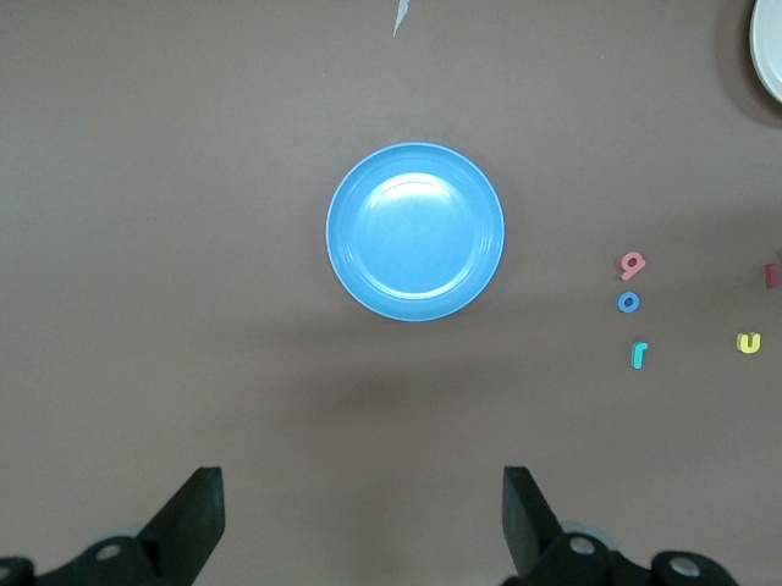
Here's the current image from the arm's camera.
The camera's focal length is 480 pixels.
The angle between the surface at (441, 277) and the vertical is 86°.
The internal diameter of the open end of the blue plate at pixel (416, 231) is 7.3 inches.
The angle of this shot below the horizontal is 81°.
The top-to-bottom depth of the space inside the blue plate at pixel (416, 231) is 0.7 inches.
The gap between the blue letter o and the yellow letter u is 5.2 inches.
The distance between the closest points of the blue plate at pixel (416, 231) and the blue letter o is 6.2 inches.
